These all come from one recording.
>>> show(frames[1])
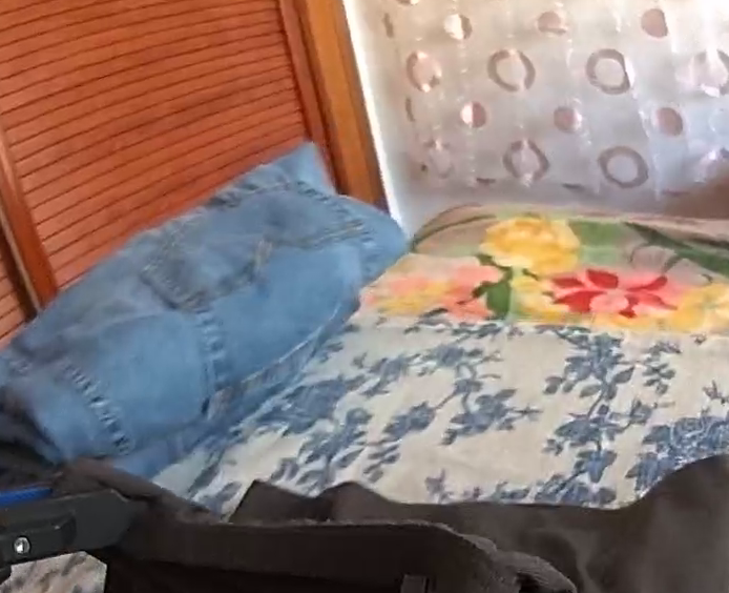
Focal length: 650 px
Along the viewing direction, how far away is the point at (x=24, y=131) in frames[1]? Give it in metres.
0.845 m.
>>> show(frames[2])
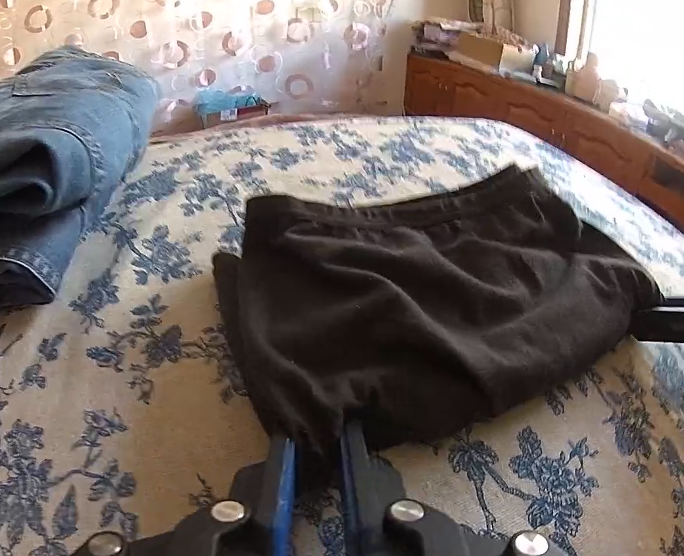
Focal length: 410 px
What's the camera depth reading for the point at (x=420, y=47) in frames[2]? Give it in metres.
2.004 m.
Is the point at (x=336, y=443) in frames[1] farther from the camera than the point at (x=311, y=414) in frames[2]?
Yes.
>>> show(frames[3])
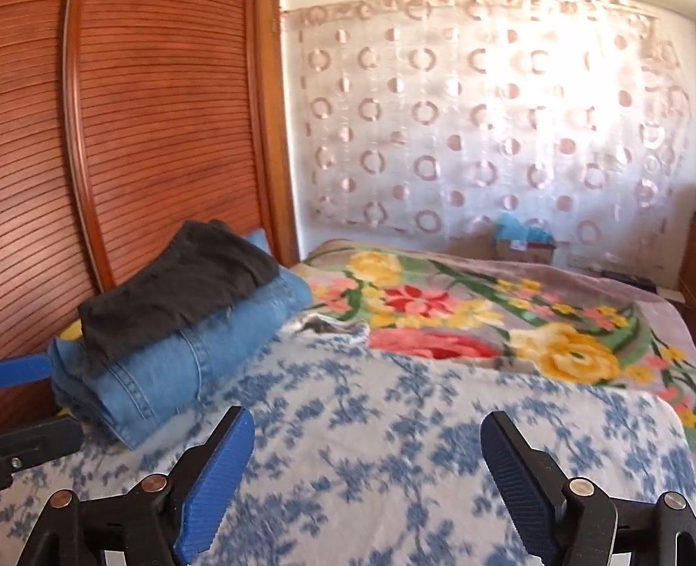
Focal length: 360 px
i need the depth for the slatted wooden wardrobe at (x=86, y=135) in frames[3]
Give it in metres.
0.642 m.
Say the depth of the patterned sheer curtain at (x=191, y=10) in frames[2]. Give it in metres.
1.535 m.
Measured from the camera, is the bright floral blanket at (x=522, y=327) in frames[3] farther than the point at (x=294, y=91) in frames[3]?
No.
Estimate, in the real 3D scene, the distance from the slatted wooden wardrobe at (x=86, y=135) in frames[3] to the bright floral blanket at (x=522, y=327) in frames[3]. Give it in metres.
1.260 m.
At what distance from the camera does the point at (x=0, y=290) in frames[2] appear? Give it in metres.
0.150 m.
